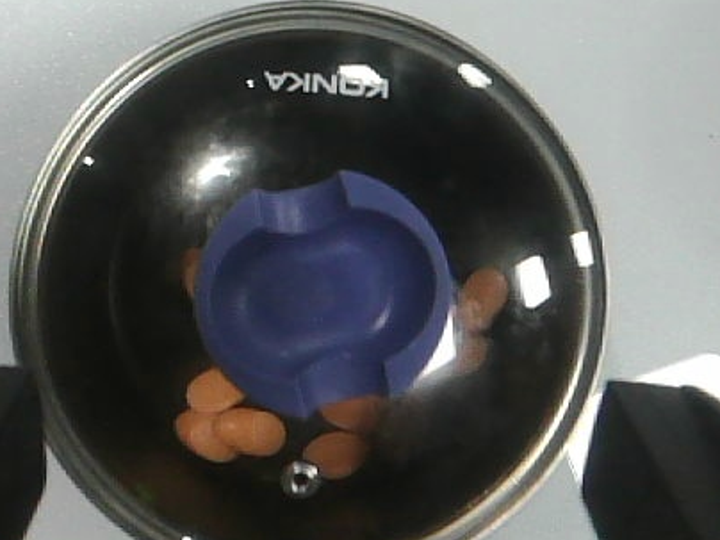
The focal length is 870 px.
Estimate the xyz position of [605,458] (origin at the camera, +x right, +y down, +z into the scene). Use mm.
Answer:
(28, 21, 102)

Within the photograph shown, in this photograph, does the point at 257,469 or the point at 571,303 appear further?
the point at 257,469

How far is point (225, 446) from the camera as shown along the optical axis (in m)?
0.303

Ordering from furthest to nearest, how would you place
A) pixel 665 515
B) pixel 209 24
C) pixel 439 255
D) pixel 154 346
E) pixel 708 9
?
pixel 708 9 → pixel 154 346 → pixel 209 24 → pixel 439 255 → pixel 665 515

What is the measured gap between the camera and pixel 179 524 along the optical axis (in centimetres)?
25.7

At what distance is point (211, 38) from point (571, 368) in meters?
0.145

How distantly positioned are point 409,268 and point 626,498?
118 mm

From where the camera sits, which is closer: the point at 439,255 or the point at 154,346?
the point at 439,255

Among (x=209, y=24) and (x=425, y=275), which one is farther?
(x=209, y=24)

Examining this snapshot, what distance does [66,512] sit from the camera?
33.4 cm

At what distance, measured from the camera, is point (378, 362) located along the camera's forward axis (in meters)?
0.214

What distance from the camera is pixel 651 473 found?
0.300ft

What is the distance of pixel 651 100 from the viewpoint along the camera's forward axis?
0.357 meters

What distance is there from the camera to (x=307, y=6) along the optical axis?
0.257 m

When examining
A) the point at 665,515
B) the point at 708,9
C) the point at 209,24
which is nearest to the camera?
the point at 665,515

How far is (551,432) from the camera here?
26.5 centimetres

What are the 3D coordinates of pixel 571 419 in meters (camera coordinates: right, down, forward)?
(0.062, 0.044, 0.266)

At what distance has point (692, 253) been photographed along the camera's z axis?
35.8 centimetres

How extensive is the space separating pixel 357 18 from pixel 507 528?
205 mm

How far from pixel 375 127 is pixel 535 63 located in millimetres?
121

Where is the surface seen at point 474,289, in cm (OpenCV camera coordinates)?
(3.5, 0.6, 26.8)

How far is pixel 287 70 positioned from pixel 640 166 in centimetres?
16.8
